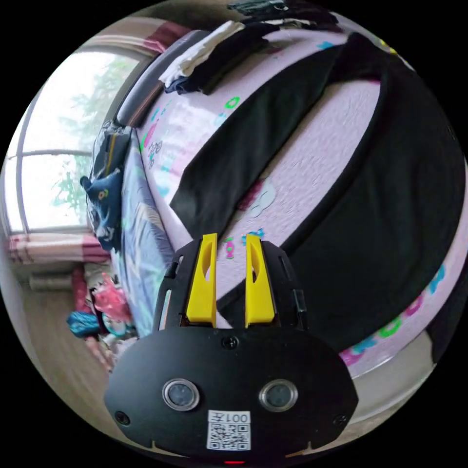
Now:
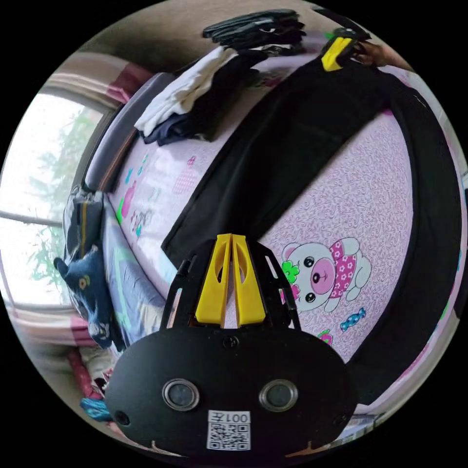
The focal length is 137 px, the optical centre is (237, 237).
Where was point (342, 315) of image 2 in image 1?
[303, 212]
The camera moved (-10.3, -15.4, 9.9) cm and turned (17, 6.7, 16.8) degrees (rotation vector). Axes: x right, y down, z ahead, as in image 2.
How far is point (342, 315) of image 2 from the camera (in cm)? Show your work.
Same point in image 1: (303, 212)
Lens distortion: too large to triangulate
Depth: about 18.9 cm
